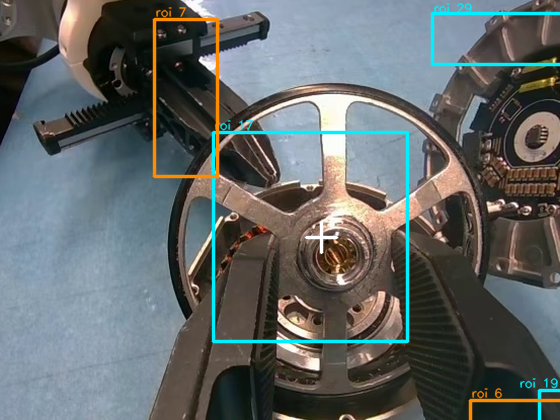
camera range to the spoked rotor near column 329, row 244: 9.5 cm.
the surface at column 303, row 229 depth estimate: 9.6 cm.
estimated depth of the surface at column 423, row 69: 28.6 cm.
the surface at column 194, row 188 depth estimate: 10.0 cm.
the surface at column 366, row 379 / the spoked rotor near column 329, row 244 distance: 4.8 cm.
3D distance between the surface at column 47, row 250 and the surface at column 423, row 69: 26.5 cm.
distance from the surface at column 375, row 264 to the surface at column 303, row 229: 2.0 cm.
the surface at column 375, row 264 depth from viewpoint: 9.7 cm.
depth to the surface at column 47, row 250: 18.6 cm.
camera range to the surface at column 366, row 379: 11.6 cm.
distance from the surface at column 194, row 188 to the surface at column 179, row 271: 2.5 cm.
